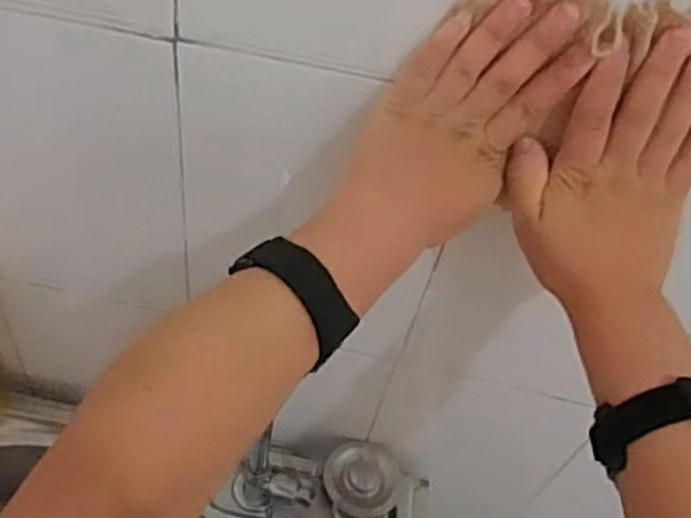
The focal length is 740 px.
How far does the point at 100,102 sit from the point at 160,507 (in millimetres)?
343

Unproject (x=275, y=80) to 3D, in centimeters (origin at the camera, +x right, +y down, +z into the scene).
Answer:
(-4.7, -11.8, 49.4)

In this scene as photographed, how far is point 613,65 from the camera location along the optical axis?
16.46 inches

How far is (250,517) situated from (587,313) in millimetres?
491

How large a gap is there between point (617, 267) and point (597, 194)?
4.5 cm

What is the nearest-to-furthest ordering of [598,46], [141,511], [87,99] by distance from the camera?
1. [141,511]
2. [598,46]
3. [87,99]

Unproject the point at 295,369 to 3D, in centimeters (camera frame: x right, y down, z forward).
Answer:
(-2.5, 5.4, 35.8)

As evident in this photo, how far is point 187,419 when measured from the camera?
29.5 cm

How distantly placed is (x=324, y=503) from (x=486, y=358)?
784mm

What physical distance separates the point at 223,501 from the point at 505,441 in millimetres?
834

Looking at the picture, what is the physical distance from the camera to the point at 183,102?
49.5 centimetres

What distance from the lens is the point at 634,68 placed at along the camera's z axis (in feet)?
1.366

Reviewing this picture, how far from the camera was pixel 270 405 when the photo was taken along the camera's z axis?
350mm

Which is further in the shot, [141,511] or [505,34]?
[505,34]

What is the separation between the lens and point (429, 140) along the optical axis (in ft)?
1.431

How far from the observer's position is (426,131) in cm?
43.7

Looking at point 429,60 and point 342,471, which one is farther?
point 342,471

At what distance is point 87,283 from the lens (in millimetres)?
697

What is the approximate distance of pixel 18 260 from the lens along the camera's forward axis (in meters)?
0.665

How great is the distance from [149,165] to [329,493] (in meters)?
0.408

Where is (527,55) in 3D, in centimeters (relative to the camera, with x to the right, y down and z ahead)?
(9.7, -10.9, 41.5)

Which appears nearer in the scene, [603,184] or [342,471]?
[603,184]

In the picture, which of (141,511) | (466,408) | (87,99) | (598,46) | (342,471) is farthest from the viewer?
(466,408)
